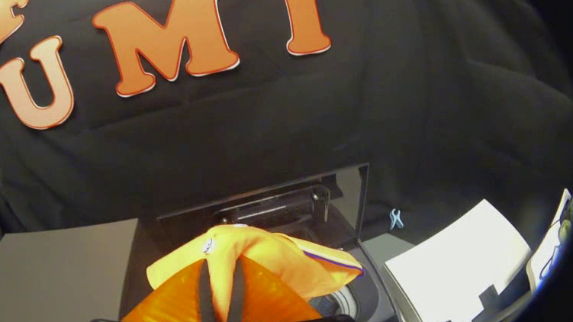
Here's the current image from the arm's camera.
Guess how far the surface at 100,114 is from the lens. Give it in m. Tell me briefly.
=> It's 0.558 m away.
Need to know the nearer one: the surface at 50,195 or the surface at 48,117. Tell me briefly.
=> It's the surface at 48,117.
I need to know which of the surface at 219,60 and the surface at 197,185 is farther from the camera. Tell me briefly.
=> The surface at 197,185 is the more distant one.
